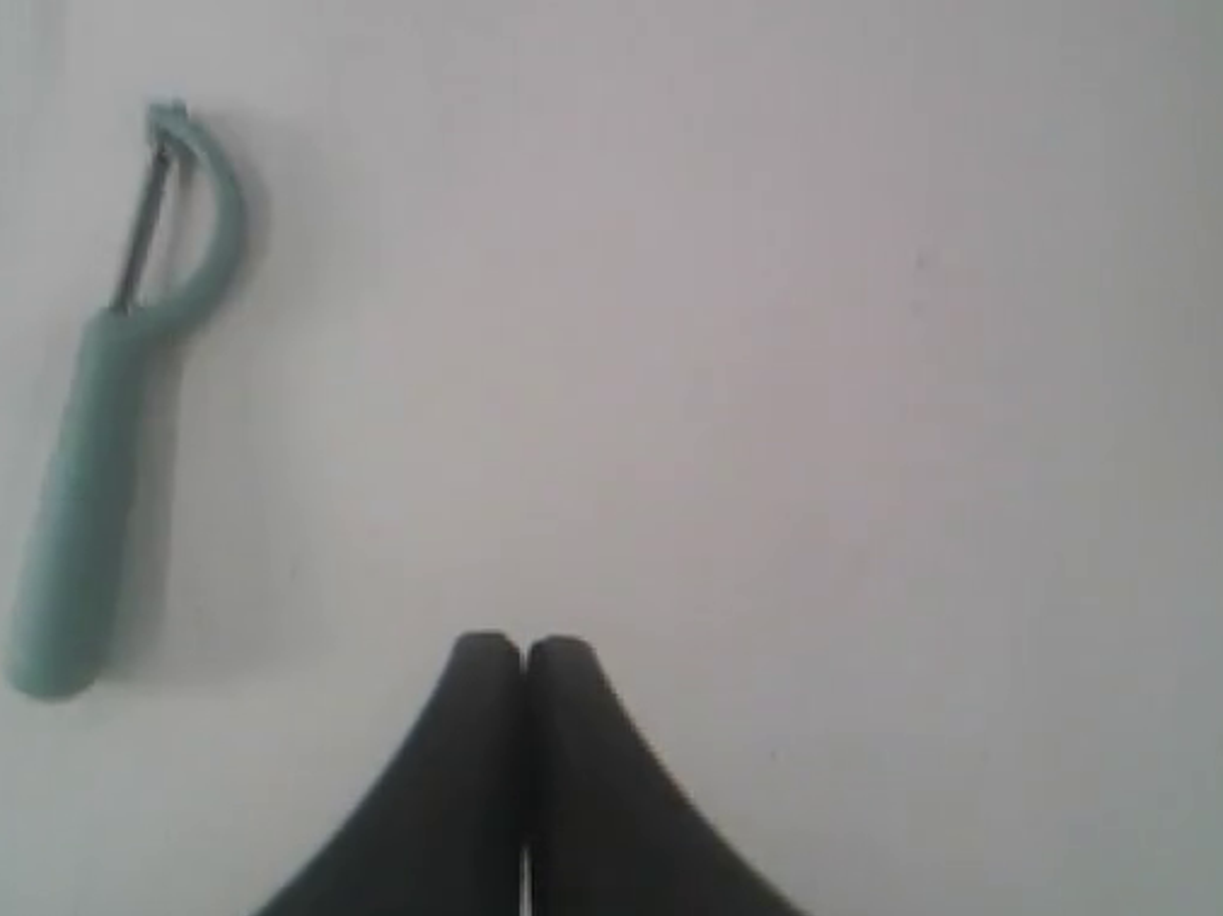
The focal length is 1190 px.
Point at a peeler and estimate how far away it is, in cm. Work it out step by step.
Pixel: (71, 583)
Edge pixels: (41, 696), (210, 134)
Span in the image = √((210 − 41)² + (696 − 134)²) = 587 px
Physical span ≈ 15.2 cm
Distance = focal length × physical span / span in the image = 1190 × 15.2 / 587 = 30.8 cm
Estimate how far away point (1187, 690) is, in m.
0.309
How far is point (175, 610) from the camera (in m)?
0.305
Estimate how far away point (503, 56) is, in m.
0.336
